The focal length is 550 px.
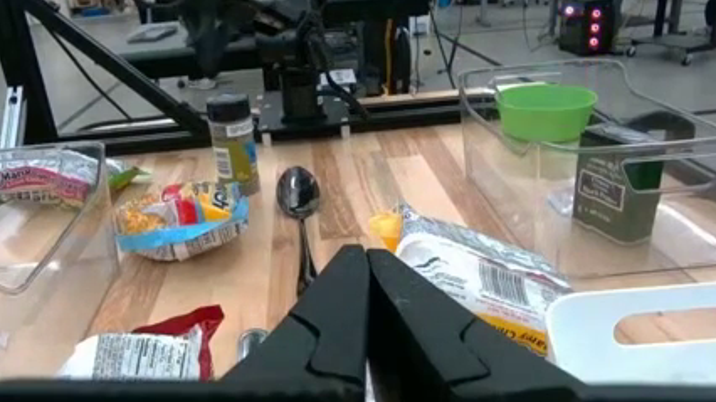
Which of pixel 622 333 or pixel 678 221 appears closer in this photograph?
pixel 622 333

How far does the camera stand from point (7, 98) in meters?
0.670

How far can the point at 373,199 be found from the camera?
56.4cm

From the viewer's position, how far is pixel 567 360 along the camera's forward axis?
26.5cm

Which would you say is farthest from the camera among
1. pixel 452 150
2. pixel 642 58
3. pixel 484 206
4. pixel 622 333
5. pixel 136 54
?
pixel 642 58

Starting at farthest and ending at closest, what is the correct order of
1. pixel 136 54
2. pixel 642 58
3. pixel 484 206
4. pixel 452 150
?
pixel 642 58
pixel 136 54
pixel 452 150
pixel 484 206

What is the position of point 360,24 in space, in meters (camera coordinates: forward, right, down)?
(1.490, 0.005, -0.483)

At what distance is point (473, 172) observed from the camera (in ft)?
1.928

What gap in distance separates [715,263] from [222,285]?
0.373 metres

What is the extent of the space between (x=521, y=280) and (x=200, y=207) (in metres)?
0.248

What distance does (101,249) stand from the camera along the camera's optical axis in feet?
1.404

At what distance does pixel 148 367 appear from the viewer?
271 mm

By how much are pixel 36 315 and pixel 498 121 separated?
1.861 ft

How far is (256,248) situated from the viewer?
1.588 feet

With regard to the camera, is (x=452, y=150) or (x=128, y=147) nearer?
(x=452, y=150)

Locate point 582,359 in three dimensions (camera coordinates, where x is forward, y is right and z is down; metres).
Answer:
(0.269, 0.105, 0.074)

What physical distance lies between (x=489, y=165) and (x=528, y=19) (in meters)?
4.781

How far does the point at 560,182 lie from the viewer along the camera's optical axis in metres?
0.401

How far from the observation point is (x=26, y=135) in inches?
27.12

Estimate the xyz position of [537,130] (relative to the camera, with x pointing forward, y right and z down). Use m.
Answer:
(0.670, 0.212, -0.085)

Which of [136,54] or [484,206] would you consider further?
[136,54]

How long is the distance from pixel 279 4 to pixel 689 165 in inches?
16.24

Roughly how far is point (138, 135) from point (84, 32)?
0.519ft
